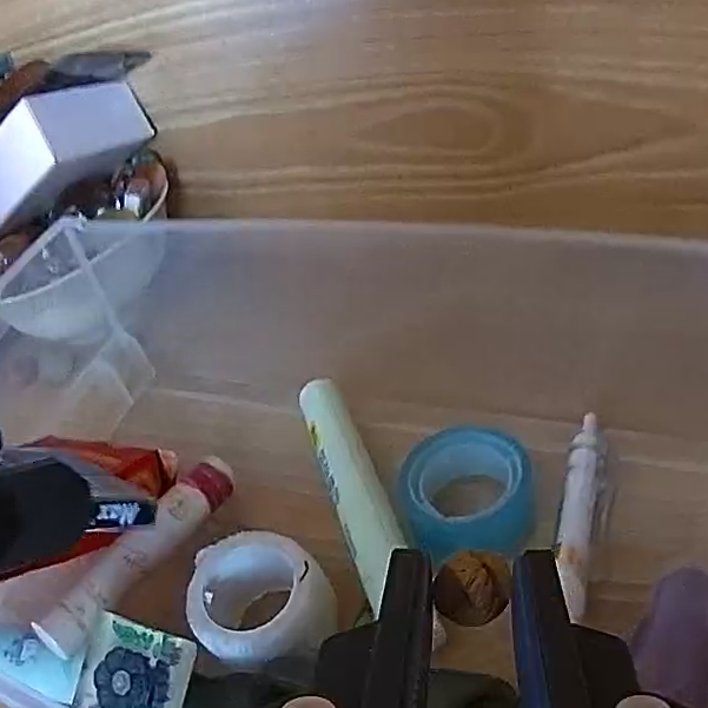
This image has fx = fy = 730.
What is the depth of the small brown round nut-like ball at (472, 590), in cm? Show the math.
Real size: about 1.4 cm
Edges: (472, 551), (472, 627)
Size in pixels = 627 - 551 = 76 px
Depth = focal length * real size / size in pixels = 730 * 1.4 / 76 = 13.4 cm
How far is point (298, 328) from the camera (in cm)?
24.5
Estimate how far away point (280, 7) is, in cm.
26.0
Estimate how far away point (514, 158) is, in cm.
28.5
